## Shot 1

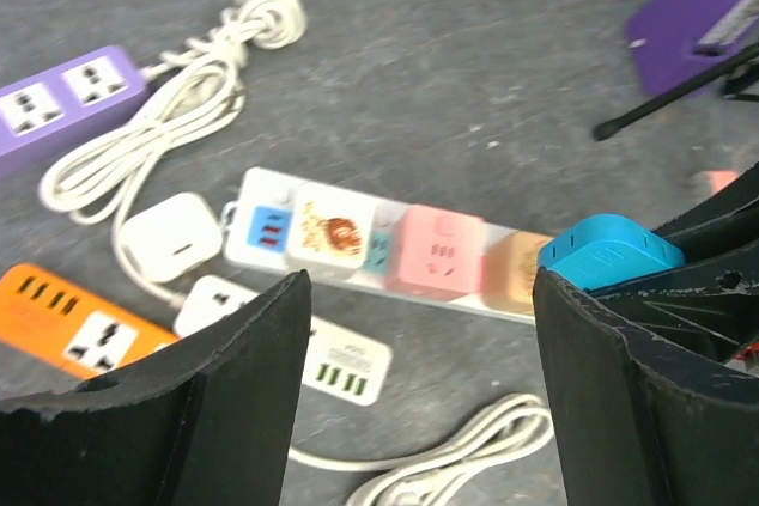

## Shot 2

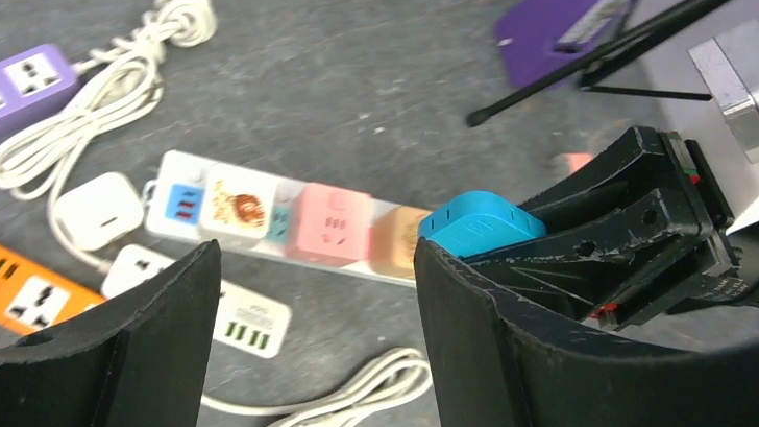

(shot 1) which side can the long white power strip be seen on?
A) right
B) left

B) left

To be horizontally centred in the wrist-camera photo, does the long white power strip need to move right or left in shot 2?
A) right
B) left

A) right

